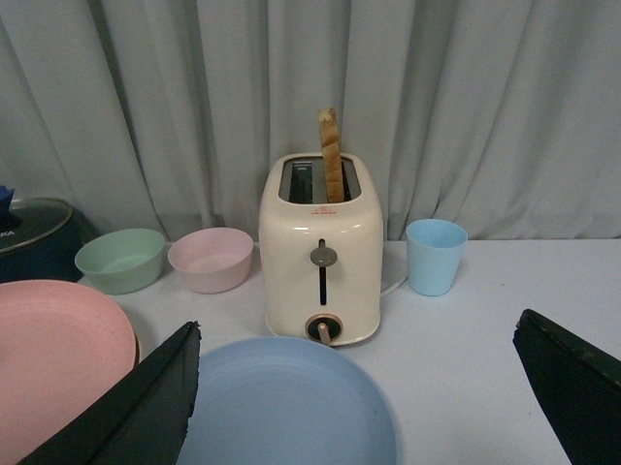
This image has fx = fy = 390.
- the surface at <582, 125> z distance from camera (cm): 50.4
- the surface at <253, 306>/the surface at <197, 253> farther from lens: surface at <197, 253>
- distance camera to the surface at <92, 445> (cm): 6.0
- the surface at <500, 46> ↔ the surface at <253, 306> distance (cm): 43.4
